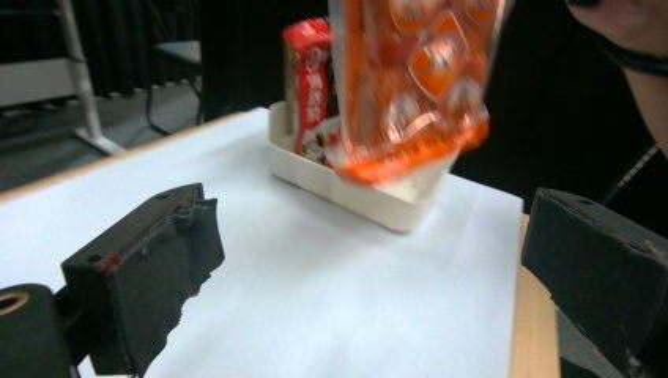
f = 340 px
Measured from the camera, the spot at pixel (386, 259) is 370 millimeters away.
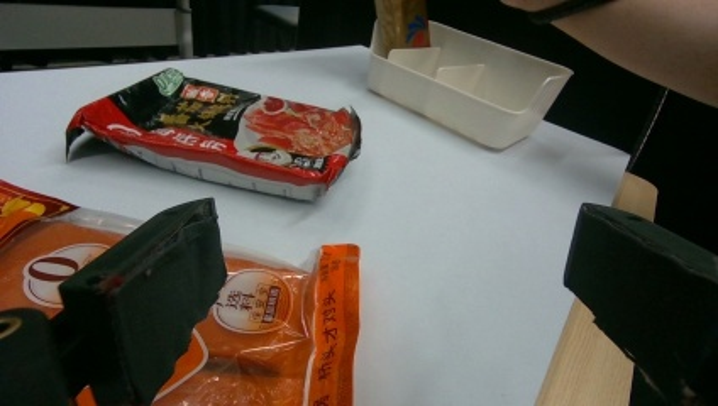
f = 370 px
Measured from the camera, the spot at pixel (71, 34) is 1396 millimeters away.
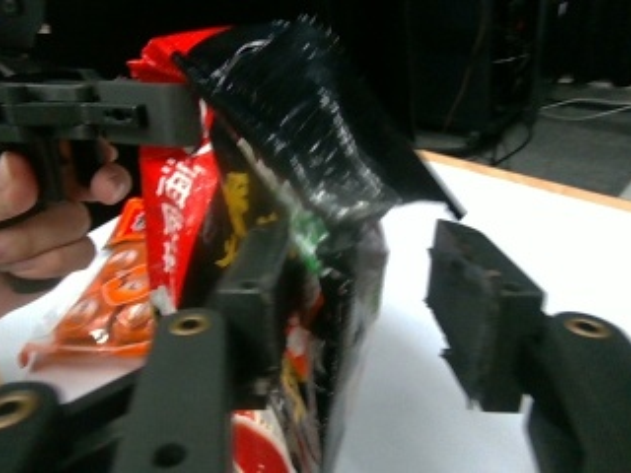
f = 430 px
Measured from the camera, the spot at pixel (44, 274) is 220 millimeters away.
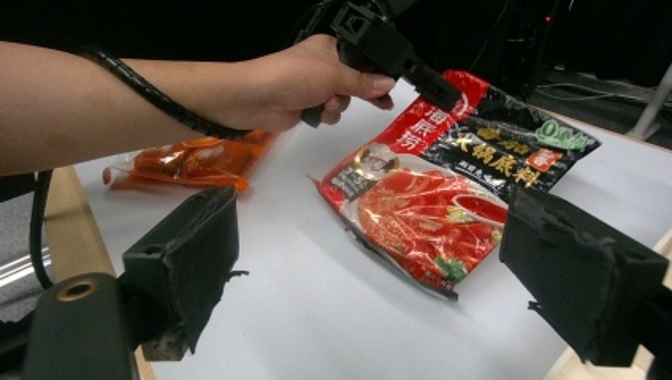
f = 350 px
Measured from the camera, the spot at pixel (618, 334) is 65 millimeters away.
